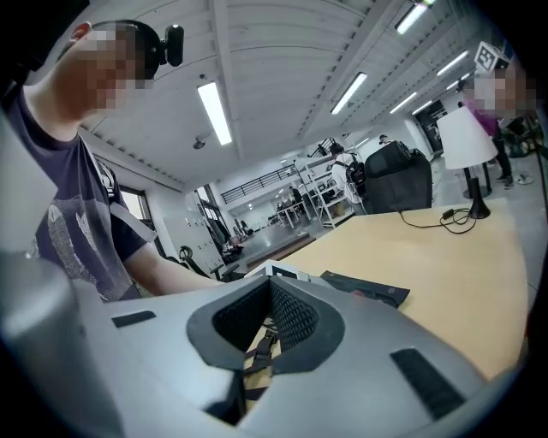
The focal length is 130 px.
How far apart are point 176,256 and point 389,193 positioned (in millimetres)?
2969

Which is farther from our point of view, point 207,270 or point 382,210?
point 207,270

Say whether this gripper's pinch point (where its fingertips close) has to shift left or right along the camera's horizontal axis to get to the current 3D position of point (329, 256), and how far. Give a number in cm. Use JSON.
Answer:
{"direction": "right", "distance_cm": 29.6}

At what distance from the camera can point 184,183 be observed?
3262 mm

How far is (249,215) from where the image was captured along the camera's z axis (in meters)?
4.185

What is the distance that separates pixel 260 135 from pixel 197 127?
4.990ft

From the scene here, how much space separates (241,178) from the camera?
407.6 centimetres

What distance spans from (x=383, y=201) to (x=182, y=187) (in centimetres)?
420.2

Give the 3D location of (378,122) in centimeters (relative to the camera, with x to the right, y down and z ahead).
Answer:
(419.2, -363.5, 353.6)

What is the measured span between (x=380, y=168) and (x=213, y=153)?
3.074m

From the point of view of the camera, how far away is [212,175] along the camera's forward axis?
11.191 ft

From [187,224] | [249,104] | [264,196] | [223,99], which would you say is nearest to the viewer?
[223,99]

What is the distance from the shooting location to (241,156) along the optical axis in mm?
3212

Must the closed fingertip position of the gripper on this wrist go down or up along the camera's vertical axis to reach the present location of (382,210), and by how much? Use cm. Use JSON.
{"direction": "up", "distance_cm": 8.5}

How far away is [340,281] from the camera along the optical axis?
1.253 ft

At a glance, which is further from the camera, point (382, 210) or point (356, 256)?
point (382, 210)

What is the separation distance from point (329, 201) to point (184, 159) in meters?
3.678

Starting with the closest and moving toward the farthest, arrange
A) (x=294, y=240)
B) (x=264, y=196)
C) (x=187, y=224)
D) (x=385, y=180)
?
(x=385, y=180) < (x=187, y=224) < (x=294, y=240) < (x=264, y=196)

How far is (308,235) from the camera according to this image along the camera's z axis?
3335 millimetres

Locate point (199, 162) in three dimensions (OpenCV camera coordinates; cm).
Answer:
(-173.2, -126.1, 275.5)

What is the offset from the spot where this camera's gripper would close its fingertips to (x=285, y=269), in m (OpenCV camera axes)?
(0.027, 0.026, 0.071)

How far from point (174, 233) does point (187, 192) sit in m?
1.746

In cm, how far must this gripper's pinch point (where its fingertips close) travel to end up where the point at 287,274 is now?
7.9

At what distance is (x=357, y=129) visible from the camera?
3.578 meters

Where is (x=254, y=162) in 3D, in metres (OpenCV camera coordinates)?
(-0.489, -1.513, 3.500)

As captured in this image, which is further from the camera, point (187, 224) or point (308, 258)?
point (187, 224)

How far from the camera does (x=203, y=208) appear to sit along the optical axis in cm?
387.2
